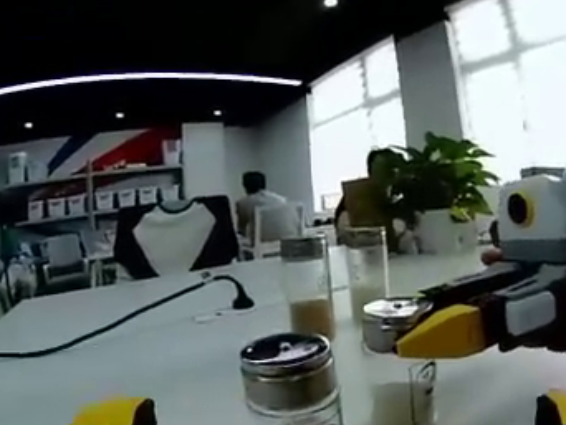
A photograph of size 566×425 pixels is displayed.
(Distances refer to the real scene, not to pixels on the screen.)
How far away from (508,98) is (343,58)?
6.957 feet

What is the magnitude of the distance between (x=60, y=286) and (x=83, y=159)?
2.107m

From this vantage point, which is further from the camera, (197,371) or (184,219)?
(184,219)

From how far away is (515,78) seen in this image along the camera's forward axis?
202.2cm

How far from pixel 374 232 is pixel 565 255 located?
271 millimetres

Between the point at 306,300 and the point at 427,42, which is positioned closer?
the point at 306,300

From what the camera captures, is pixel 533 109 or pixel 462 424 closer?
pixel 462 424

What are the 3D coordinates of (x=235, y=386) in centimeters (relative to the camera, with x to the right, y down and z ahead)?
(-4.8, 15.5, 28.8)

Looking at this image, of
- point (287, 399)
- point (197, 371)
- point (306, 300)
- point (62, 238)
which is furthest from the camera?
point (62, 238)

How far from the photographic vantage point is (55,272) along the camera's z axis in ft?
11.090

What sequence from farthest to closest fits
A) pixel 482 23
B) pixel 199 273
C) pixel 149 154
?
pixel 149 154, pixel 482 23, pixel 199 273

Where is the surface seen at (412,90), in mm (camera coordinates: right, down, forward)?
(1136, -1151, 2896)

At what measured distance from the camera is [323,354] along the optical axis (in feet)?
0.460

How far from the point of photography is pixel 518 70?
198.4 cm

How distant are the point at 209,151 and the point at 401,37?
331.3 centimetres

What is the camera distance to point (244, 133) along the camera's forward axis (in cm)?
559.6

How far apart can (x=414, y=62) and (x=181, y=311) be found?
3.063 meters

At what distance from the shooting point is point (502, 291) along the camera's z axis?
0.168m

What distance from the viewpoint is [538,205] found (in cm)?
18.7

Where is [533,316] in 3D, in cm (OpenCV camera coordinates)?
(13.5, 5.5, 14.7)

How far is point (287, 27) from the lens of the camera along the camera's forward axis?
339.1 cm

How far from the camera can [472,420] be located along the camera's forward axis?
0.174 m

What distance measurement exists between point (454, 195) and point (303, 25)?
3168 mm
